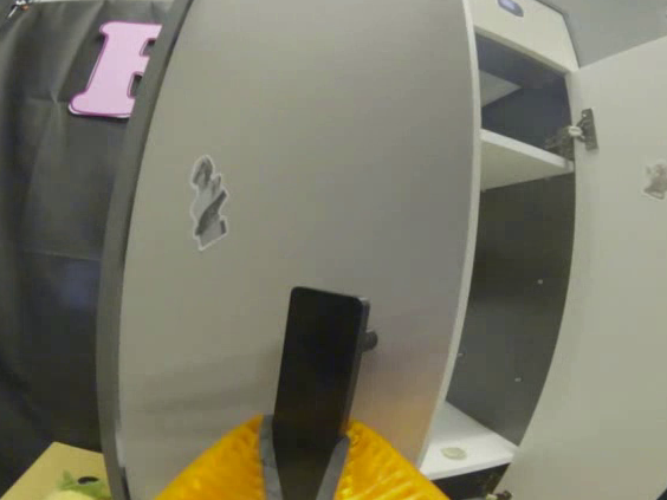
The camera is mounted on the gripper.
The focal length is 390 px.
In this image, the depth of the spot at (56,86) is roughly 66.4 cm.
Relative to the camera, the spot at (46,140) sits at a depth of 64.5 cm.
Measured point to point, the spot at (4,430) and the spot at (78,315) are 45.3 cm apart.
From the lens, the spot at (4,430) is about 54.7 cm away.
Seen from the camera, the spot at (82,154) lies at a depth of 68.3 cm.
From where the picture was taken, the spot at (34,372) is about 59.6 cm away.
